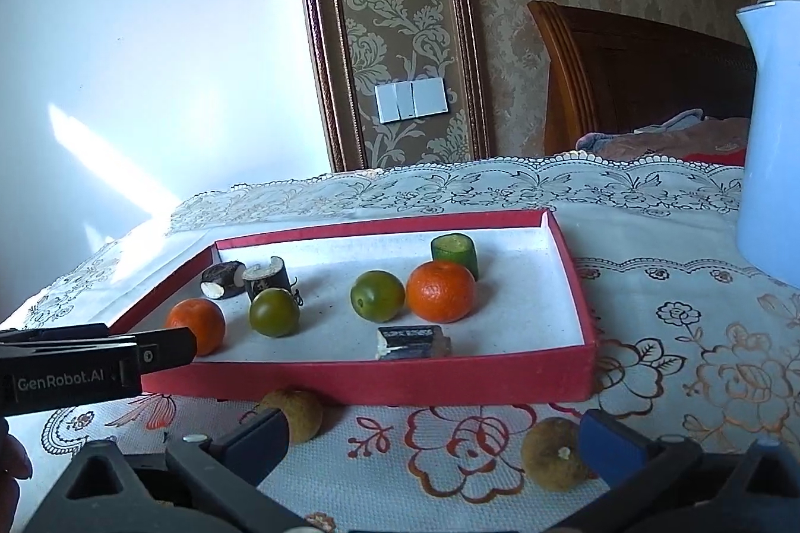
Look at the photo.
**Which way along the image's horizontal axis does the green citrus at [379, 291] need to go to meet the wooden headboard at [619, 74]? Reply with left or right.**
Right

**Is the measured width of the green citrus at [379, 291] above 70 millimeters? True or false?**
False

**If a person carried the green citrus at [379, 291] to the wooden headboard at [619, 74], would they be moving it farther from the camera or closer to the camera?**
Farther

**If the green citrus at [379, 291] were slid to the wooden headboard at [619, 74], which way would it move in the image, down or up?**
Up

